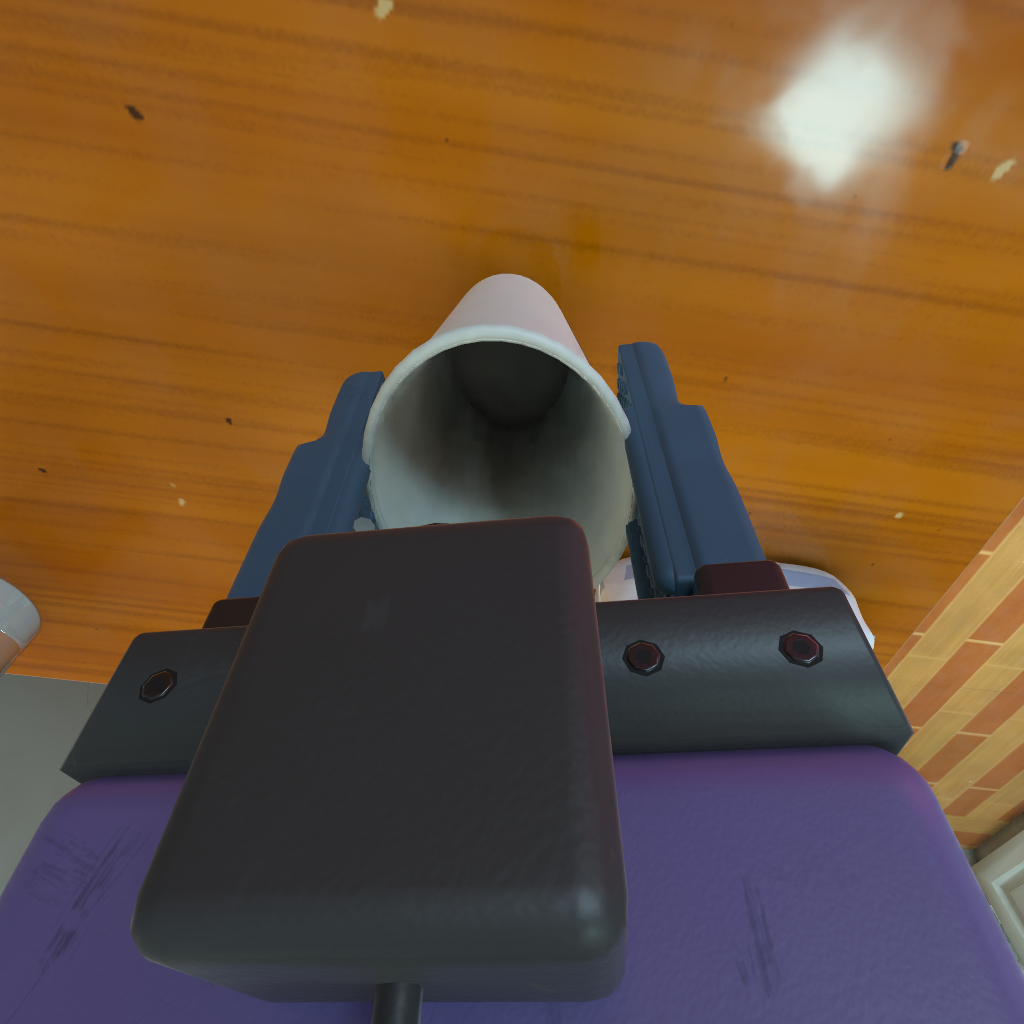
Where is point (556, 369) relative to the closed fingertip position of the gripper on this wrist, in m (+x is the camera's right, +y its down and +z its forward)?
(0.017, -0.019, 0.041)

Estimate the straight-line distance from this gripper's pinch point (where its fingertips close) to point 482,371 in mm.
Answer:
47

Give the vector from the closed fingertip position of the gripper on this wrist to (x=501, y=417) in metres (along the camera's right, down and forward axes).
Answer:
(-0.002, -0.005, 0.052)

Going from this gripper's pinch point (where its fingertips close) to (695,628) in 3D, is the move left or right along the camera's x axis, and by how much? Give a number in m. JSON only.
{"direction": "right", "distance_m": 0.024}

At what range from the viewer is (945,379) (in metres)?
0.238

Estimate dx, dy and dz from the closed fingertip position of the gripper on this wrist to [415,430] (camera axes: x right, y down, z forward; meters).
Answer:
(-0.024, 0.007, 0.002)

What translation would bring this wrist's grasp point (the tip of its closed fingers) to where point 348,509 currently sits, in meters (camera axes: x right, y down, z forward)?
(-0.030, 0.028, -0.043)

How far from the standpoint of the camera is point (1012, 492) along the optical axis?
0.885 ft

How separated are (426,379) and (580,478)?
0.052 metres

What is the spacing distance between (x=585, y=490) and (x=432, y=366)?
0.057 m

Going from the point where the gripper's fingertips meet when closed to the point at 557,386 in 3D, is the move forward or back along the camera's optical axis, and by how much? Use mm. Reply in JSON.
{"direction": "forward", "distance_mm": 44}

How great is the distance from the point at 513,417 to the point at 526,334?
10.1 centimetres

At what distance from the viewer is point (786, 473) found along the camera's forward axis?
0.875 feet

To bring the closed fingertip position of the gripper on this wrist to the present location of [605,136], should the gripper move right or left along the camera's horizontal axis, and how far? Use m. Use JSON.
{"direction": "right", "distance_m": 0.032}

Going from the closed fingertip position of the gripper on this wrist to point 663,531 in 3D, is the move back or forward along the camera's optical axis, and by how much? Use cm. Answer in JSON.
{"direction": "back", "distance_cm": 5.9}

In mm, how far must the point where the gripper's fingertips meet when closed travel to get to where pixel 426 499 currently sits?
33

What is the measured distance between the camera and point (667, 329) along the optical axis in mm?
229

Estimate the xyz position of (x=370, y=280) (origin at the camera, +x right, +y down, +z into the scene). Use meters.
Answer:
(-0.054, -0.088, 0.221)

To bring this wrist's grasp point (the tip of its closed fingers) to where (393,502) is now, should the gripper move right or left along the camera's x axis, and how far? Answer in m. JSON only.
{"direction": "left", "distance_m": 0.027}

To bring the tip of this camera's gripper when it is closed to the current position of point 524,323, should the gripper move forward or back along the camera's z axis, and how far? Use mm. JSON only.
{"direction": "back", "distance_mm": 35}
